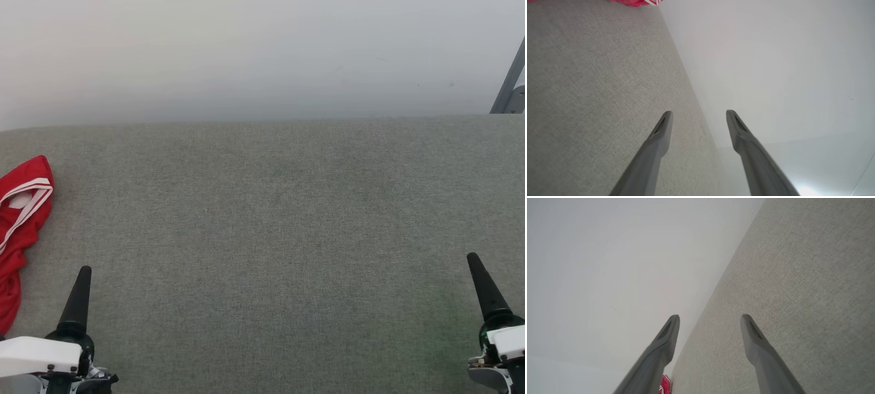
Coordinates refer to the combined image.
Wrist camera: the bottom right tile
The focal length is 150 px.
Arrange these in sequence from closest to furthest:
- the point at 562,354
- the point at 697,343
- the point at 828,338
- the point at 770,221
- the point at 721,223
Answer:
1. the point at 828,338
2. the point at 770,221
3. the point at 697,343
4. the point at 721,223
5. the point at 562,354

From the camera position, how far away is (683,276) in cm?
63.0

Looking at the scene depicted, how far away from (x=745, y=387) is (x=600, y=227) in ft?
2.07

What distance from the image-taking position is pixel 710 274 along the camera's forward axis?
627mm

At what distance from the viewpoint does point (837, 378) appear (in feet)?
0.38

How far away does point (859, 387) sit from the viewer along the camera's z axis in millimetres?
102

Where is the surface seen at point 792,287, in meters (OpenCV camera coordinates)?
(0.109, -0.010, 0.174)

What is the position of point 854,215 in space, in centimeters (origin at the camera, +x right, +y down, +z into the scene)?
(14.5, -7.6, 12.9)

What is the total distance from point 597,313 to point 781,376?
0.83m

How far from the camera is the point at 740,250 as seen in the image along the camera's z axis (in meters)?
0.35

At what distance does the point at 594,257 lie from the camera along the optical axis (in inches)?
22.61

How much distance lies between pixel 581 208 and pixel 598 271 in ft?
0.73

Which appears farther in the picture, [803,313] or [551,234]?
[551,234]

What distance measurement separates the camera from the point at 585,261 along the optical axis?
22.88 inches

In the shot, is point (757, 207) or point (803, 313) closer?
point (803, 313)

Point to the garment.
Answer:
(664,388)

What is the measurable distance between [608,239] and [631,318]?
14.47 inches

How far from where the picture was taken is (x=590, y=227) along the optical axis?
0.52 meters
